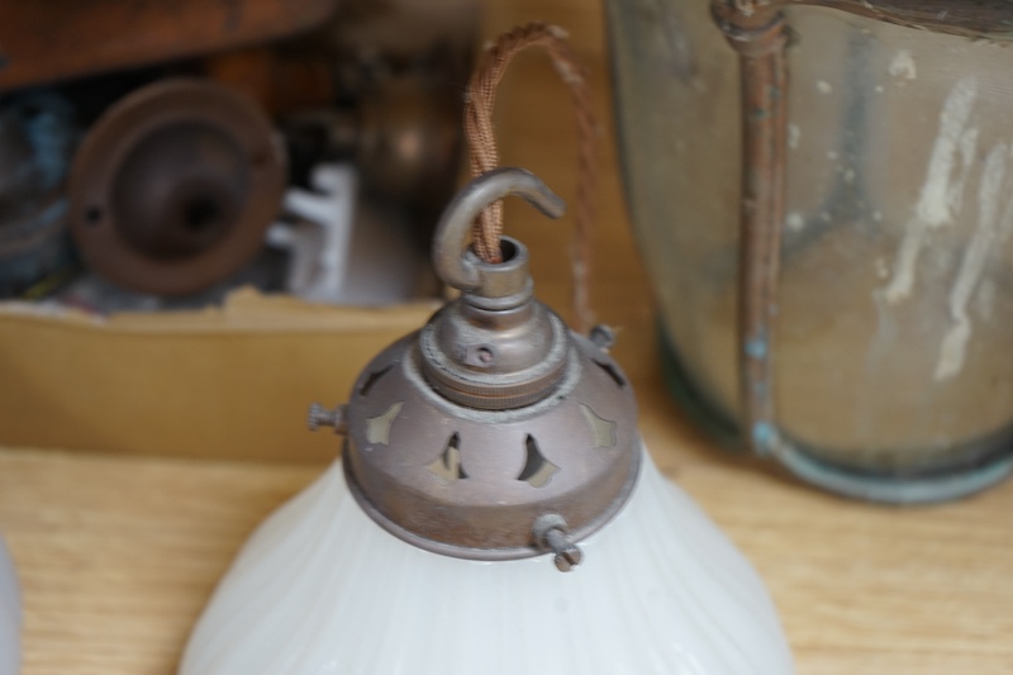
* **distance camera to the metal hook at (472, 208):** 13.5 inches.
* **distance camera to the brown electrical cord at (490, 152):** 14.2 inches.
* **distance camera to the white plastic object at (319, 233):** 22.5 inches.
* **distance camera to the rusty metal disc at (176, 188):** 21.2 inches.
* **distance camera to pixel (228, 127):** 21.1 inches.
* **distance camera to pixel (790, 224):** 18.0 inches.
